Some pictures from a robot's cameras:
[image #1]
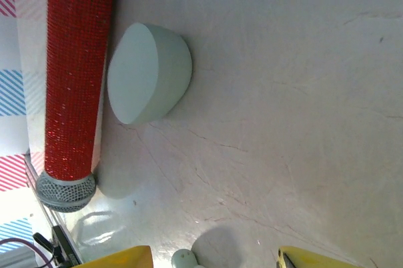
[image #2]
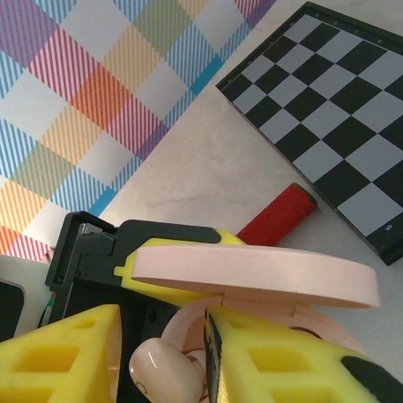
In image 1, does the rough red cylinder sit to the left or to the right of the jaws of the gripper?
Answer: Left
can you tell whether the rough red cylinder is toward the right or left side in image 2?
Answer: Right
